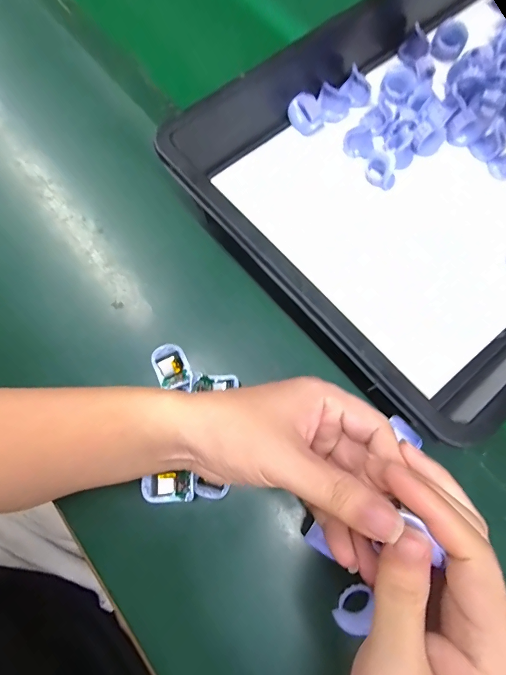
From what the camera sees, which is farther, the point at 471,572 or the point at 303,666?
the point at 303,666

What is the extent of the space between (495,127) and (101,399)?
472 mm

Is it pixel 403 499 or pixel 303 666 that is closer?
pixel 403 499

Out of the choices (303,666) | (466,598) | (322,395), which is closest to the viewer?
(466,598)

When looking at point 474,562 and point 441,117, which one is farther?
point 441,117

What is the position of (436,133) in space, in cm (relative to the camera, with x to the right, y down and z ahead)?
(19.0, -21.2, 38.3)

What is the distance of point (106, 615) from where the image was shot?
376mm

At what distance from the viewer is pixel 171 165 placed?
319 mm

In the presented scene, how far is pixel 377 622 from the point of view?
0.172 m

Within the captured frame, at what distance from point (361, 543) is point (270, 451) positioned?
77mm

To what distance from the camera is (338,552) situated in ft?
0.670

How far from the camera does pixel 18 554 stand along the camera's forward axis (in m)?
0.411

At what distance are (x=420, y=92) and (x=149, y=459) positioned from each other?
1.493ft

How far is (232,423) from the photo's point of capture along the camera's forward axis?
216 mm

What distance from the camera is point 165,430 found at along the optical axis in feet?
0.750

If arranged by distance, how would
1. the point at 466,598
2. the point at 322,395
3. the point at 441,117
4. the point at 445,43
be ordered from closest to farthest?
the point at 466,598
the point at 322,395
the point at 441,117
the point at 445,43

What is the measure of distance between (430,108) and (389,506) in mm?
413

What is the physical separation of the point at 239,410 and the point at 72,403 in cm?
12.7

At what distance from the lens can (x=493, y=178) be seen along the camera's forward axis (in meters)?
0.399

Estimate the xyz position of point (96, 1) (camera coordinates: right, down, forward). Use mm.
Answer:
(-470, -1006, 1105)

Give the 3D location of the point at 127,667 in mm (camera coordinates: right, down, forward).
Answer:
(-118, 311, 347)

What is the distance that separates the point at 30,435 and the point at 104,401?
5.9cm

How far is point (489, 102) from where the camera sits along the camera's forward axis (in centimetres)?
38.9
